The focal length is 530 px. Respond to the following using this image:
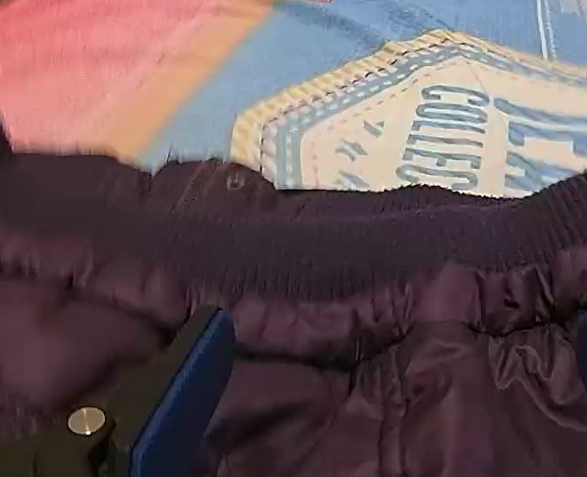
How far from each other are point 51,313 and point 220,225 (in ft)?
0.245

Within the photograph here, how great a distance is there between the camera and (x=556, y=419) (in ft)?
0.502

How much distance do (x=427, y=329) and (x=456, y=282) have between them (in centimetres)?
1.9

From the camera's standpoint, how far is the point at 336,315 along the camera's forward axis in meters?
0.184

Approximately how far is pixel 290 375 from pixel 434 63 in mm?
276

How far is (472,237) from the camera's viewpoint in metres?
0.188

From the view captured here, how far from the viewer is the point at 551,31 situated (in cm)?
41.0

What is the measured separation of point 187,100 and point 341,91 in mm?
102

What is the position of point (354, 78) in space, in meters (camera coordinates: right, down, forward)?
(0.040, -0.109, 0.354)

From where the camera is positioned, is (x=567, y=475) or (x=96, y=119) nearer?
(x=567, y=475)

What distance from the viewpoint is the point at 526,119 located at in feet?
1.025

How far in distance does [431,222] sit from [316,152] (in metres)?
0.117

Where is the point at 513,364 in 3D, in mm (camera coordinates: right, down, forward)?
(72, 45, 168)

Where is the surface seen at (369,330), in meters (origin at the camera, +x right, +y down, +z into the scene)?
(0.025, 0.032, 0.182)

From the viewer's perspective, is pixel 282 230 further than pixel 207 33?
No

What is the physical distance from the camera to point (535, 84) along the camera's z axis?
0.344m

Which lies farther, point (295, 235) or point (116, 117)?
point (116, 117)

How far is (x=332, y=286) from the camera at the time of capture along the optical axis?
190 mm

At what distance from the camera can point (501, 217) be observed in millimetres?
189

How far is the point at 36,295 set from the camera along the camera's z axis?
19.3cm

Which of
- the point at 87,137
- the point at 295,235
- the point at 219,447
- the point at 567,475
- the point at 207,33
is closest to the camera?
the point at 567,475

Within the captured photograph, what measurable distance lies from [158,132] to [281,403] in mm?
201

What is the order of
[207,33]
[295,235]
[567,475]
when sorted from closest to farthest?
[567,475] < [295,235] < [207,33]
